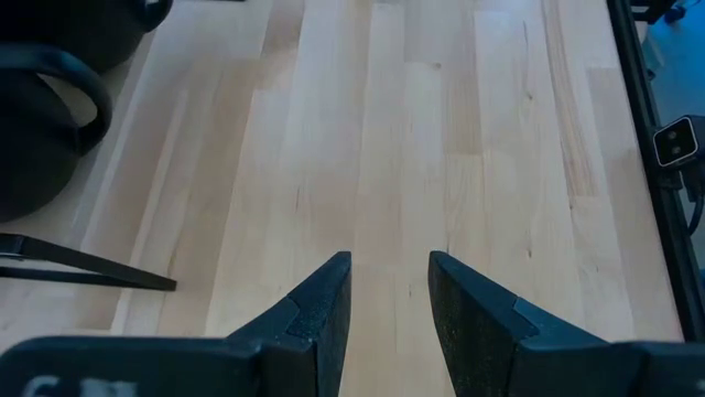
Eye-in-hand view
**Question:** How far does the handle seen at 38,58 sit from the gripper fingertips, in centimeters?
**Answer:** 20.2

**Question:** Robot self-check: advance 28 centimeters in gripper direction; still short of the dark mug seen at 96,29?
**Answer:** No.

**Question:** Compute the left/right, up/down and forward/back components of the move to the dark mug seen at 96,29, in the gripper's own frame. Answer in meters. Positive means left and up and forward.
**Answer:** +0.186, +0.084, +0.166

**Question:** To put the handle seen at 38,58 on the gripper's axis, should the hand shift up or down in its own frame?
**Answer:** up

